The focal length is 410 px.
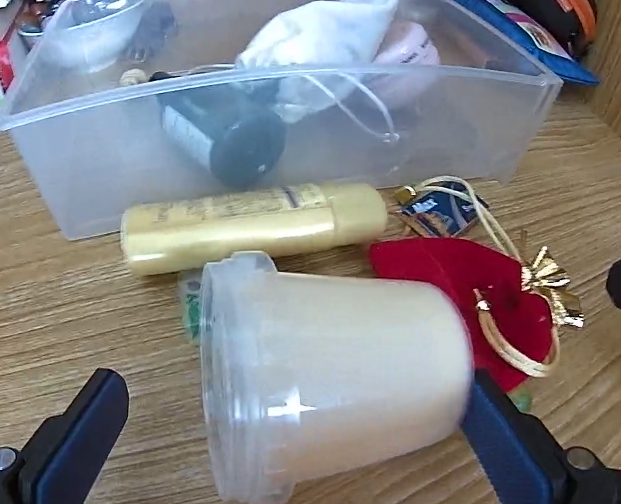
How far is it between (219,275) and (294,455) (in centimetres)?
4.5

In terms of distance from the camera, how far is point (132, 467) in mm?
115

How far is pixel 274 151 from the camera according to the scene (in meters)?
0.168

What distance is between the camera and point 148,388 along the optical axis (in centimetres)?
13.4

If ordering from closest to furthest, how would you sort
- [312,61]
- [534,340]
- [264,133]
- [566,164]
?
[534,340] < [264,133] < [312,61] < [566,164]

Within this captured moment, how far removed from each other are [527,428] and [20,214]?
0.767 ft

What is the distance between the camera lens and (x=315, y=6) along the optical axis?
185 millimetres

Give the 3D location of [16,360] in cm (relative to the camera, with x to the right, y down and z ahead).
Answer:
(-11.9, 4.4, 13.0)

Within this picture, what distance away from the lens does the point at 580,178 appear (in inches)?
10.04

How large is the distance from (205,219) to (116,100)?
0.055 meters

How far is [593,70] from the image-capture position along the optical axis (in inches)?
12.71

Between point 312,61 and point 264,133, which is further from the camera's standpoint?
point 312,61

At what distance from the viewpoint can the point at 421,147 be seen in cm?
19.4

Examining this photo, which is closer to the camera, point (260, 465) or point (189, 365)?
point (260, 465)

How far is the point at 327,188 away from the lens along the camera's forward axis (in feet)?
0.540

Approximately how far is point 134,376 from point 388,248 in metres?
0.114

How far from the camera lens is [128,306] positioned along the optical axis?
0.154 m

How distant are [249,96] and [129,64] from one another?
182 millimetres

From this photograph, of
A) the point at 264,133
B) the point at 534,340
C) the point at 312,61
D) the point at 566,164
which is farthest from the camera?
the point at 566,164

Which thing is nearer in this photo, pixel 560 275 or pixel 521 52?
pixel 560 275

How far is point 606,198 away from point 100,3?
1.252ft

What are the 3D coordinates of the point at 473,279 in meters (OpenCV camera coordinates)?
(0.067, 0.011, 0.158)

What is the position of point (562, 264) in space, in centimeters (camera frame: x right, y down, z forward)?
(14.1, 0.6, 19.7)
